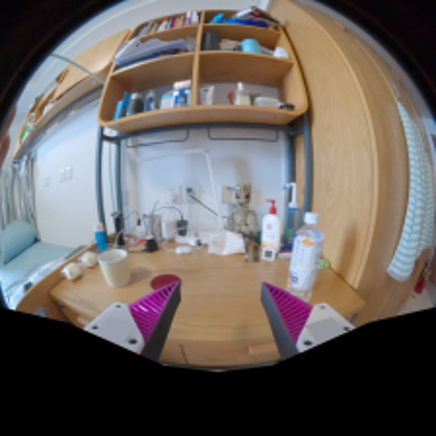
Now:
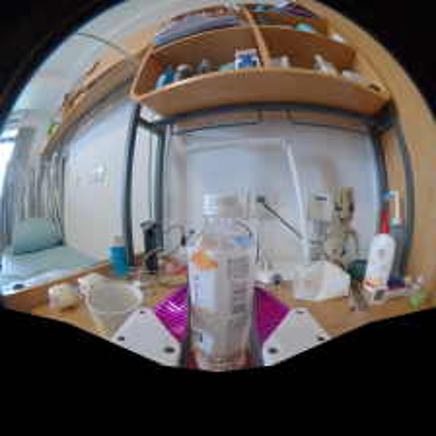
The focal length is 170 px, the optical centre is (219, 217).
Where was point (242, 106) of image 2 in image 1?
[176, 127]
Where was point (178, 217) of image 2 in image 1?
[133, 204]
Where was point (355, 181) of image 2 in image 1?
[263, 174]
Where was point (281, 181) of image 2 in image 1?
[203, 177]
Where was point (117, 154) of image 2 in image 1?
[82, 157]
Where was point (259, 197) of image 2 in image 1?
[188, 188]
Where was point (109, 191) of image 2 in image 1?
[78, 188]
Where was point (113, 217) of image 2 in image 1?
[83, 209]
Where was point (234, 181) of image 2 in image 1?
[171, 178]
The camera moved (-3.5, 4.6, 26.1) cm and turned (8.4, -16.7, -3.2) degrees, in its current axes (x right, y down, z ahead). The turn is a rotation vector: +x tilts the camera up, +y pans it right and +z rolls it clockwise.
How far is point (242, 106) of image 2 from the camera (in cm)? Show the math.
Match in image 1: (176, 127)
Lens distortion: too large to triangulate
Depth by eye ≈ 41.0 cm
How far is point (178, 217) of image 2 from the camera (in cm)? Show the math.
Match in image 1: (133, 204)
Lens distortion: too large to triangulate
Depth by eye ≈ 63.6 cm
